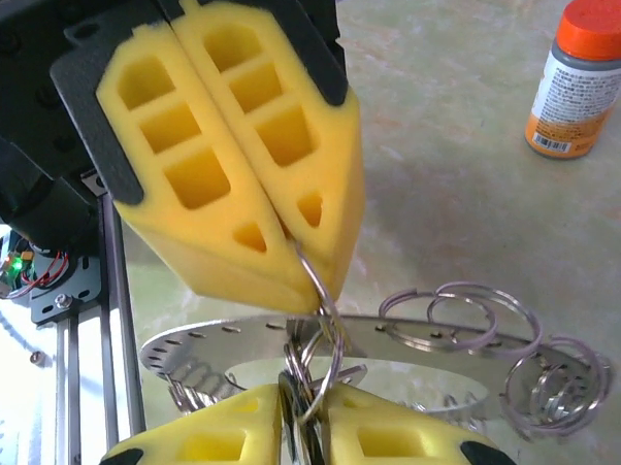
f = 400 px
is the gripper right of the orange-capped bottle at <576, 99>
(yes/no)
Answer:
no
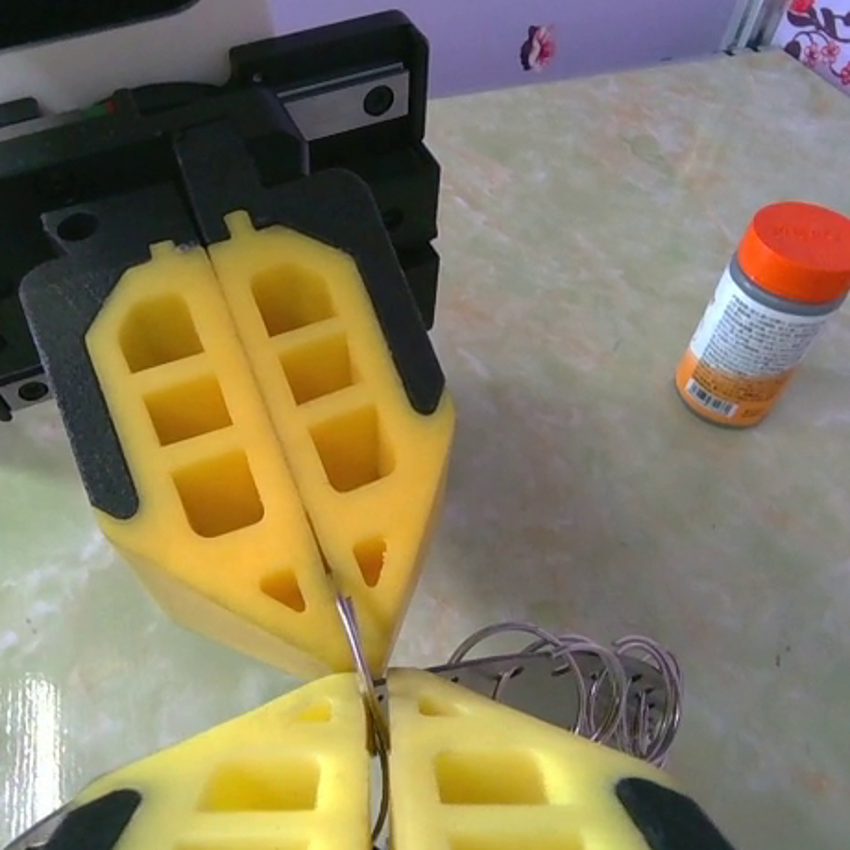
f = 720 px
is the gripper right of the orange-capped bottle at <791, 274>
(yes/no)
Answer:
no
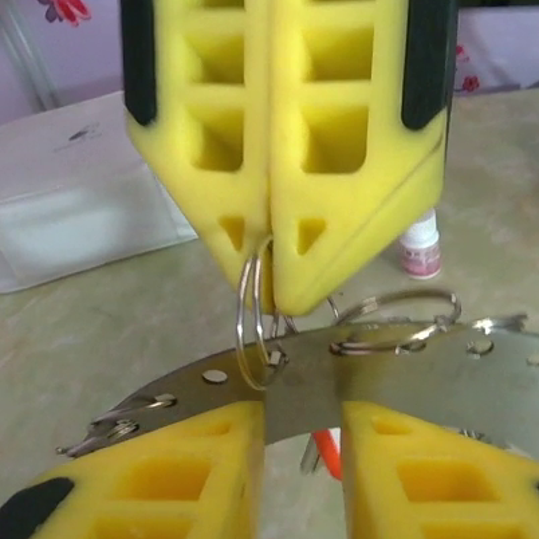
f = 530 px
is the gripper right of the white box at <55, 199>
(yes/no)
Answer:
yes
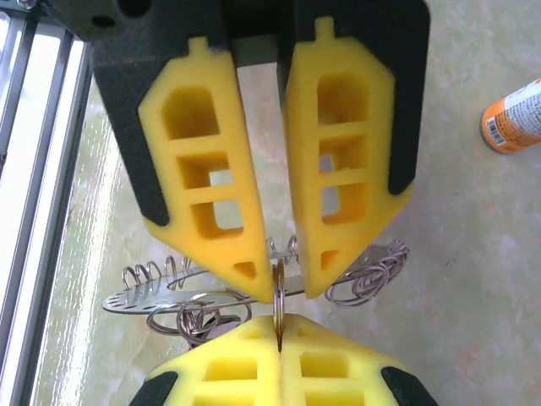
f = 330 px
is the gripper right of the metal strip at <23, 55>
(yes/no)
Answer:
yes
